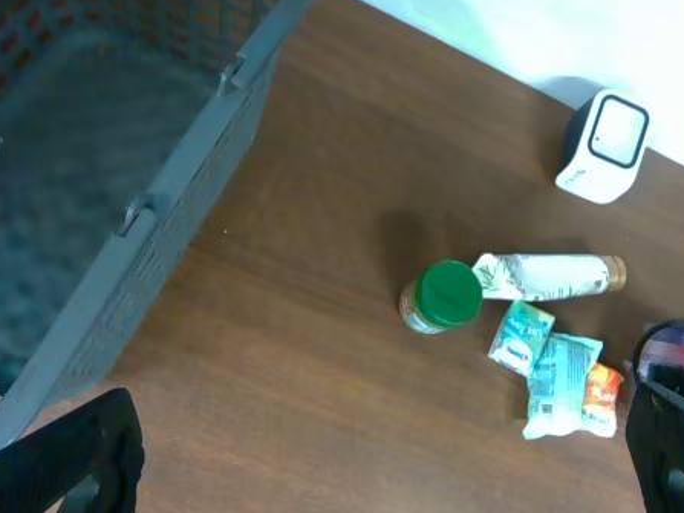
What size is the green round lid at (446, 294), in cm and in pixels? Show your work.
True span ≈ 6.8 cm
Endpoints: (415, 294), (481, 294)
Span in pixels = 481 − 415 = 66 px
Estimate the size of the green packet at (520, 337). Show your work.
True span ≈ 7.7 cm
Endpoints: (506, 367), (536, 308)
Span in pixels = √((536 − 506)² + (367 − 308)²) = 66 px
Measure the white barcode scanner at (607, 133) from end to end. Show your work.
True span ≈ 13.8 cm
Endpoints: (587, 197), (620, 96)
Span in pixels = √((620 − 587)² + (197 − 96)²) = 106 px
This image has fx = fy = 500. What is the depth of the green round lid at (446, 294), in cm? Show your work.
Depth = focal length × true span ÷ span in pixels = 500 × 6.8 ÷ 66 = 51.5 cm
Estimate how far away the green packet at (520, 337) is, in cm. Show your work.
Depth = focal length × true span ÷ span in pixels = 500 × 7.7 ÷ 66 = 58.3 cm
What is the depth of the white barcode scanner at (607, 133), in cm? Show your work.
Depth = focal length × true span ÷ span in pixels = 500 × 13.8 ÷ 106 = 65.1 cm
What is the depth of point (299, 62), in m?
0.64
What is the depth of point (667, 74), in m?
0.64
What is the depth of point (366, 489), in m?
0.51
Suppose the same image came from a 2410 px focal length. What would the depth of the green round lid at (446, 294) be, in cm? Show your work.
Depth = focal length × true span ÷ span in pixels = 2410 × 6.8 ÷ 66 = 248.3 cm
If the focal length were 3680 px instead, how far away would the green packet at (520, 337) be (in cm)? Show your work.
Depth = focal length × true span ÷ span in pixels = 3680 × 7.7 ÷ 66 = 429.3 cm
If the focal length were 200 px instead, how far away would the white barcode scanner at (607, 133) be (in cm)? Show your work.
Depth = focal length × true span ÷ span in pixels = 200 × 13.8 ÷ 106 = 26.0 cm
